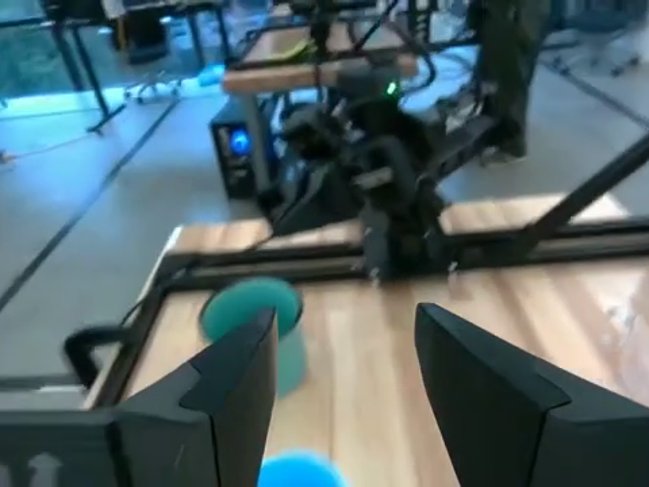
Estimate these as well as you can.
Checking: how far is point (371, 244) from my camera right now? Around 2.2 ft.
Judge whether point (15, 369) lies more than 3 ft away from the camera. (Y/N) Y.
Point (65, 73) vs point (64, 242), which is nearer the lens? Point (64, 242).
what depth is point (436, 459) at Around 1.3 ft.
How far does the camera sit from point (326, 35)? Around 6.0 ft.
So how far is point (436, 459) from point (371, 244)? Around 1.1 ft.
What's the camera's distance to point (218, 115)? Around 8.3 ft.
